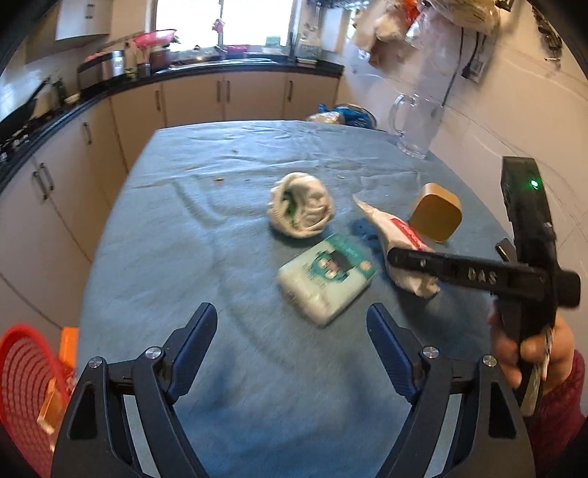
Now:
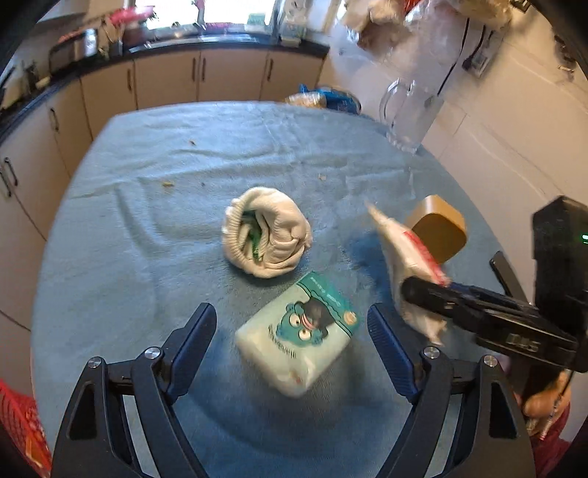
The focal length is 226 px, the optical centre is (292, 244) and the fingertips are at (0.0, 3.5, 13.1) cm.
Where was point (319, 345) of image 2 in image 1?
[342, 282]
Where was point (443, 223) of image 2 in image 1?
[439, 203]
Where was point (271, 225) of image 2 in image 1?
[304, 198]
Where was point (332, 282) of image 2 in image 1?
[351, 244]
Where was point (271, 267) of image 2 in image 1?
[305, 230]
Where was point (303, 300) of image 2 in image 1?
[329, 251]
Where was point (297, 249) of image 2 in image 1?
[323, 216]
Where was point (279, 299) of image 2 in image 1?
[311, 249]
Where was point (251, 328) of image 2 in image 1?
[290, 266]
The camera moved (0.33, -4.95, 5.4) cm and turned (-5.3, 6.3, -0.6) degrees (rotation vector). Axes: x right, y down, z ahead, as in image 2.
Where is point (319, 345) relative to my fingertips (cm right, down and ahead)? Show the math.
In image 1: (342, 282)
Lens distortion: too large to triangulate
Depth by eye: about 13.1 cm
Right of the camera: about 1.7 cm
Down from the camera: about 6.3 cm
From the fingertips = (right, down, depth) - fingertips = (1.7, 6.3, 13.1) - (0.0, 3.5, 13.1) = (1.7, 2.8, 0.0) cm
Would the fingertips close on that exact spot? no
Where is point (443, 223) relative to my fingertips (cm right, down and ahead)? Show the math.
In image 1: (439, 203)
Lens distortion: too large to triangulate
Depth by eye: about 18.8 cm
Right of the camera: about 15.0 cm
Down from the camera: about -2.1 cm
From the fingertips = (right, down, depth) - fingertips = (15.0, -2.1, 18.8) - (0.0, 3.5, 13.1) = (15.0, -5.6, 5.7) cm
Would the fingertips close on that exact spot? no
